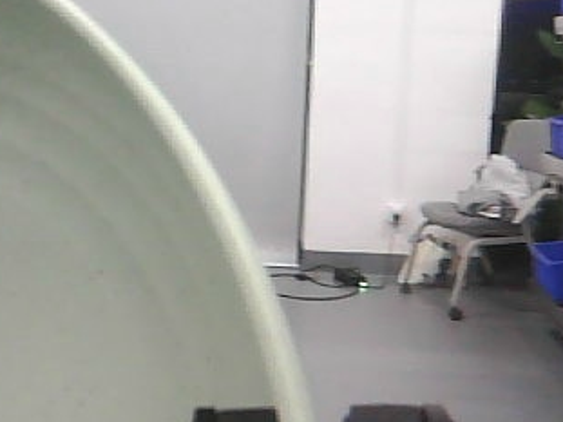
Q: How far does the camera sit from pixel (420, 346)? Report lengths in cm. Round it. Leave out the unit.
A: 314
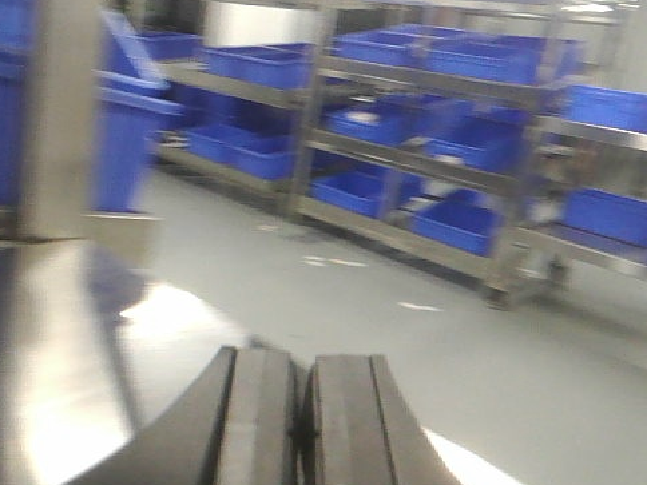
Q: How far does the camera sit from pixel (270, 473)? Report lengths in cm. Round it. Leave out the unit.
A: 8
